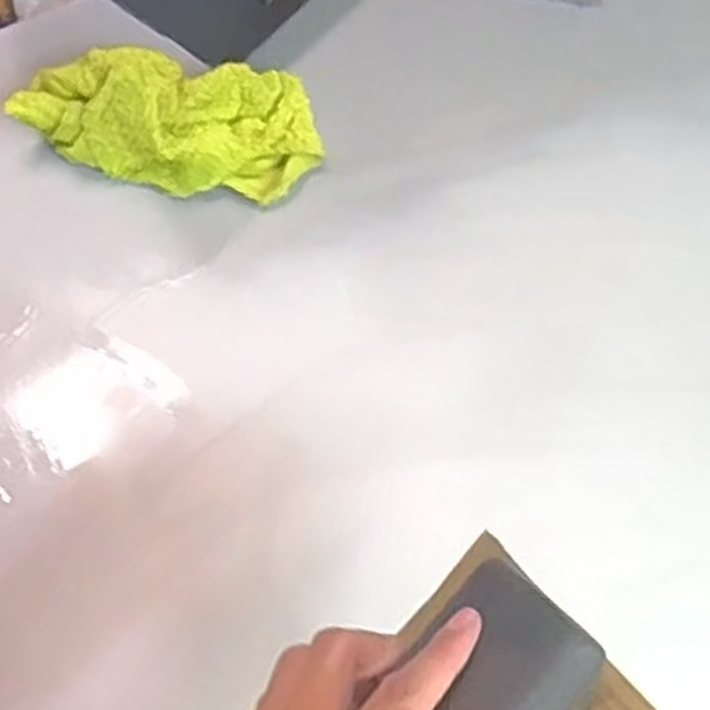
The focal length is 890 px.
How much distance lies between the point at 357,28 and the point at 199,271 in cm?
22.9

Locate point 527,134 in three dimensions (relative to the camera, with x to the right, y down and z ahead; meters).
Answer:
(0.131, -0.169, 0.680)

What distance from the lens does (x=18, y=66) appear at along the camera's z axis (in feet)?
2.093

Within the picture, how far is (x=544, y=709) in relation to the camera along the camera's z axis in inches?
13.90

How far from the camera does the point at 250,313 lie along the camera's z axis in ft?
1.984

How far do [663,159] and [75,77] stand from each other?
0.438 metres

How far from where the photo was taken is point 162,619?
21.00 inches

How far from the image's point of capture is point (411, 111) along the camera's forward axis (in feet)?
2.179

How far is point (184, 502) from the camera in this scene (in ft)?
1.836

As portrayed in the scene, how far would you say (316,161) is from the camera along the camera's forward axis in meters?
0.622

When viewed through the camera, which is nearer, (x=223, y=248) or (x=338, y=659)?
(x=338, y=659)

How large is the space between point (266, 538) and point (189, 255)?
0.201 meters

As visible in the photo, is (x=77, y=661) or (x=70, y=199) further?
(x=70, y=199)

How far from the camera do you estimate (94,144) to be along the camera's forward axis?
0.595 meters

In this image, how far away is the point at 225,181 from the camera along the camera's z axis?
0.615 m

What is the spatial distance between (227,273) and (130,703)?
27.9cm

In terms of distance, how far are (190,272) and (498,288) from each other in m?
0.222

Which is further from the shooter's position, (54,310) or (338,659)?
(54,310)

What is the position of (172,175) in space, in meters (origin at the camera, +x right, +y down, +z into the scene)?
(-0.127, -0.125, 0.609)

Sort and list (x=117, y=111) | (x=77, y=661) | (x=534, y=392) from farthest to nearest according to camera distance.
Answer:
(x=534, y=392) > (x=117, y=111) > (x=77, y=661)

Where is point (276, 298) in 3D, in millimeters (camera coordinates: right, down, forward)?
(-55, -39, 611)

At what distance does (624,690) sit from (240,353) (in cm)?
32.0

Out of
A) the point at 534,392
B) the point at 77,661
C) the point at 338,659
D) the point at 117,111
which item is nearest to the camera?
the point at 338,659
